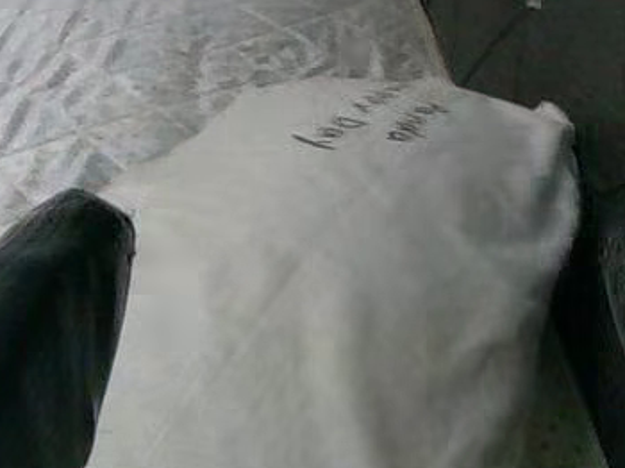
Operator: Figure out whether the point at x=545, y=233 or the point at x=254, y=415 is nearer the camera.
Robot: point at x=254, y=415
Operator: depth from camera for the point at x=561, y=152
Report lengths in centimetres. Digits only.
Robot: 56.0
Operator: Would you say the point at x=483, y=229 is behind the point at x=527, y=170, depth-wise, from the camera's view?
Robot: no
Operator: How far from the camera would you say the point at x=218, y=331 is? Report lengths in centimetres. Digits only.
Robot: 34.8
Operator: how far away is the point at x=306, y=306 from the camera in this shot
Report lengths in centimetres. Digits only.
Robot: 36.3
